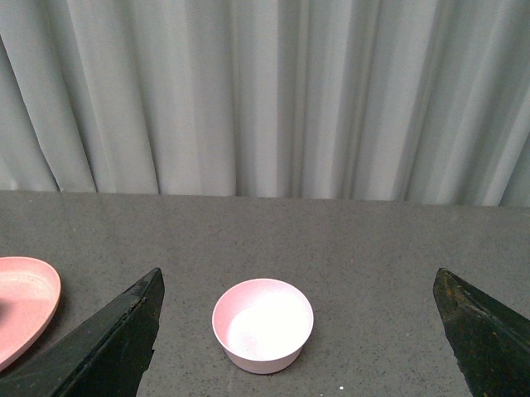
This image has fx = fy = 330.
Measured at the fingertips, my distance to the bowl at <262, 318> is 37.3 centimeters.
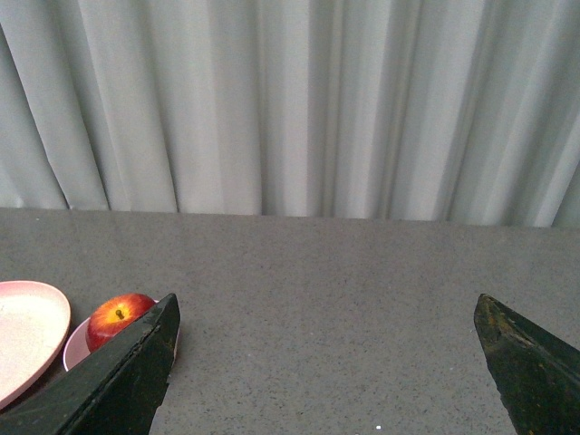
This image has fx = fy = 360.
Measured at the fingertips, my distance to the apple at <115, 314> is 33.1 centimeters.
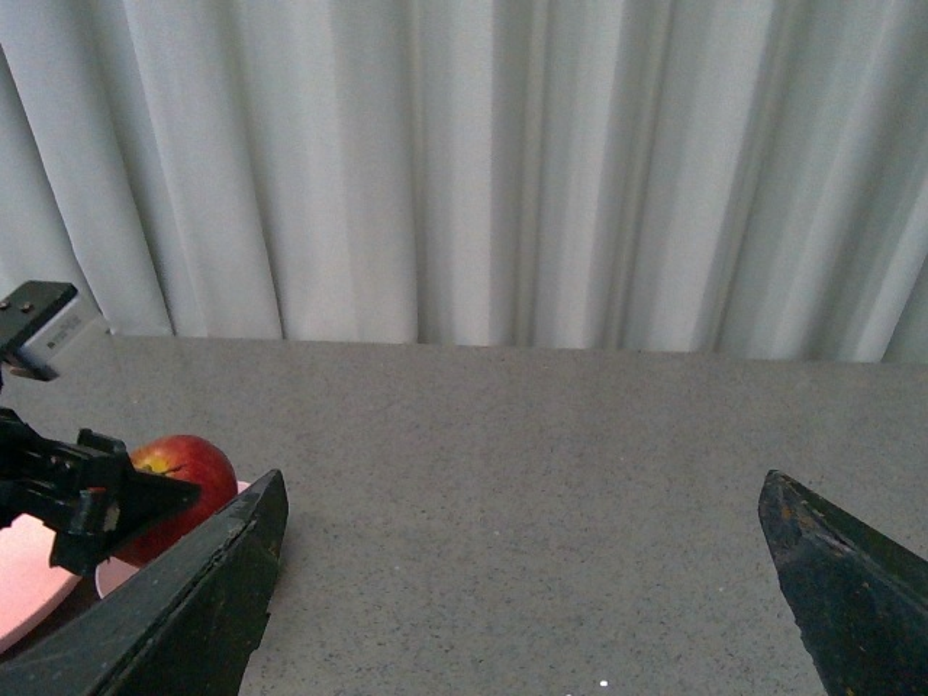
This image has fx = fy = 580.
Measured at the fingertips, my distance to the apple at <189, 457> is 32.8 centimeters.
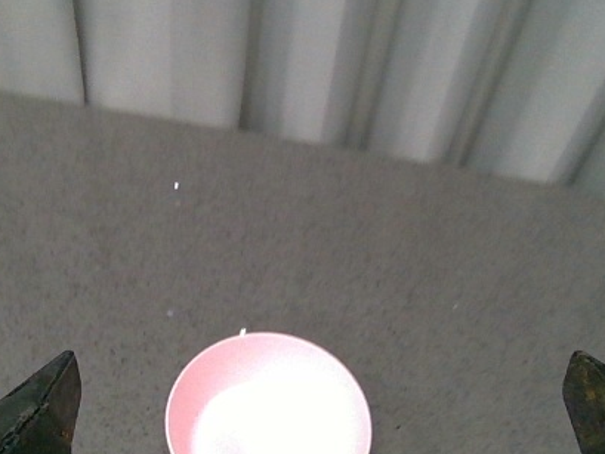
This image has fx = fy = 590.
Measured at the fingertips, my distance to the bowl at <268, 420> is 31.0 centimeters.
